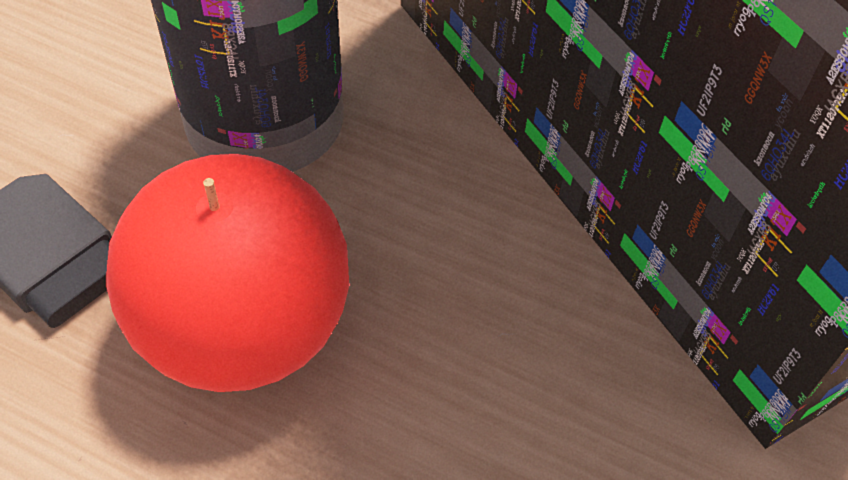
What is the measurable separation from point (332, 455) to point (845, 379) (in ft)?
0.460

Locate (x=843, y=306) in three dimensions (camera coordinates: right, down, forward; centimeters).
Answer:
(9.6, 1.5, 22.3)

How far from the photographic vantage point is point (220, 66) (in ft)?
0.938

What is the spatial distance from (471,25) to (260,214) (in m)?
0.121

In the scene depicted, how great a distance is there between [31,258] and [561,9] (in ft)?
0.567

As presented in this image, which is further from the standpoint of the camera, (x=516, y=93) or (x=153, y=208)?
(x=516, y=93)

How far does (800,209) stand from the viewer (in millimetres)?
222

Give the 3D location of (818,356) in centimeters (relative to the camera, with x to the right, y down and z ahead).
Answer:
(9.6, 2.8, 23.8)

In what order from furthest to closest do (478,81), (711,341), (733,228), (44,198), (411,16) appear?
1. (411,16)
2. (478,81)
3. (44,198)
4. (711,341)
5. (733,228)

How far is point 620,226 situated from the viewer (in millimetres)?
298

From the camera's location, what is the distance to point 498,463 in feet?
0.897

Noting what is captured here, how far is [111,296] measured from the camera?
25.5cm

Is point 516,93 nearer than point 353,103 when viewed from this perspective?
Yes

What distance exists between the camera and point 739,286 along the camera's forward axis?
0.838 ft

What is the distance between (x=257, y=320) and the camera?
24.3cm

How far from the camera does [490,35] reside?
1.054ft

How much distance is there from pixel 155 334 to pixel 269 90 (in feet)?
0.288
